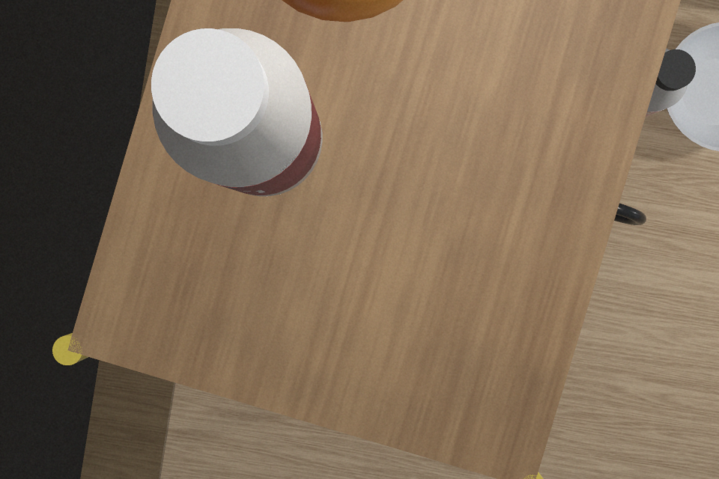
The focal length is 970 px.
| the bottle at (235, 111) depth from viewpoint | 258 mm. |
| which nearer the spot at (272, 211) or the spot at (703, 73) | The spot at (272, 211). |
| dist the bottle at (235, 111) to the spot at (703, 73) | 728 mm. |
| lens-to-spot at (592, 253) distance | 406 mm. |
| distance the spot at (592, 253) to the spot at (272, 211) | 135 mm. |
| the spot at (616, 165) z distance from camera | 406 mm. |
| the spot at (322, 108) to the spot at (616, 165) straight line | 125 mm. |
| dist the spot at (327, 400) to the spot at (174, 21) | 171 mm. |
